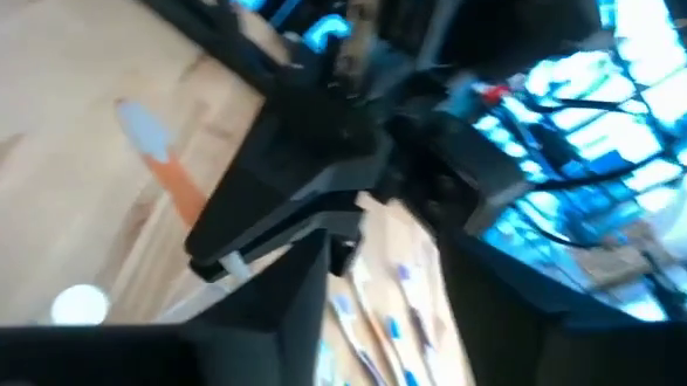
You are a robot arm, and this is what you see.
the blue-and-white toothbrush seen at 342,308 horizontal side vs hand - left
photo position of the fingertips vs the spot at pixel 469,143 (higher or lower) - lower
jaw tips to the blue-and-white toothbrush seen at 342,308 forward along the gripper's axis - 24.4 cm
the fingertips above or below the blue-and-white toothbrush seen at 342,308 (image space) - above
